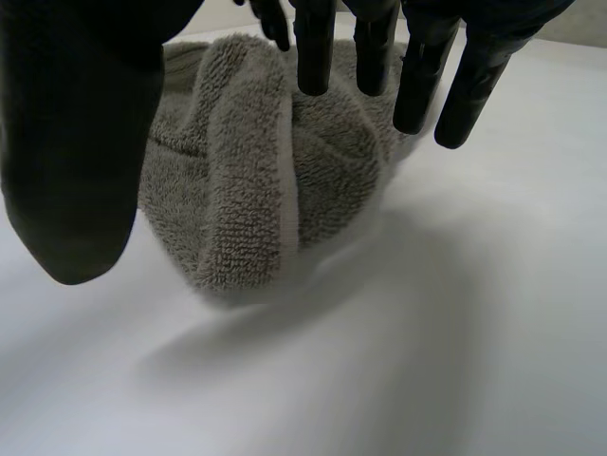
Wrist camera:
what is distance between pixel 109,387 and pixel 586,311
Answer in metres.
Answer: 0.286
Report the depth value at pixel 193,301. Answer in metres.
Answer: 0.251
Please estimate how far pixel 601,351 lies from pixel 193,301. Answer in metres.
Answer: 0.244
From the camera, how far is pixel 211,431? Answer in metres.
Answer: 0.191
From the camera, how far is pixel 570,256? Answer in metres.
Answer: 0.256
